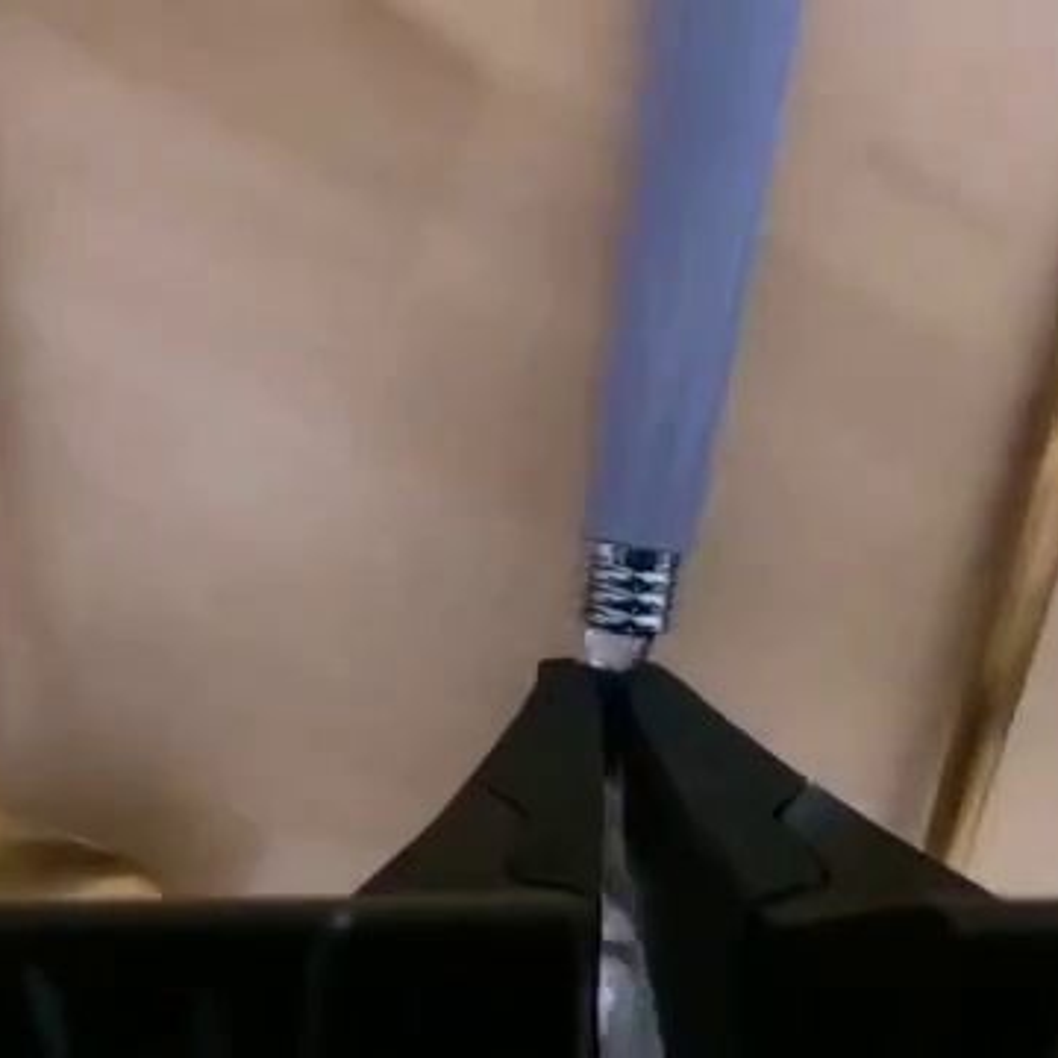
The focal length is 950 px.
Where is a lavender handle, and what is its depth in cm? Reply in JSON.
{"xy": [724, 42], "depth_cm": 10.4}
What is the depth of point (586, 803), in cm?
7.1
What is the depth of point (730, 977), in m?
0.067
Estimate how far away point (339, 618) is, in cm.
11.5
